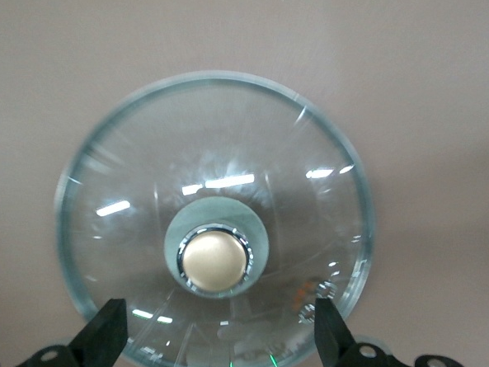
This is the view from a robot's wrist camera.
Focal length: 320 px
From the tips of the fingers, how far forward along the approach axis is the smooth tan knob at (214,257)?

Still 2.6 cm.

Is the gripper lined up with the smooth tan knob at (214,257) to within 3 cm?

Yes.

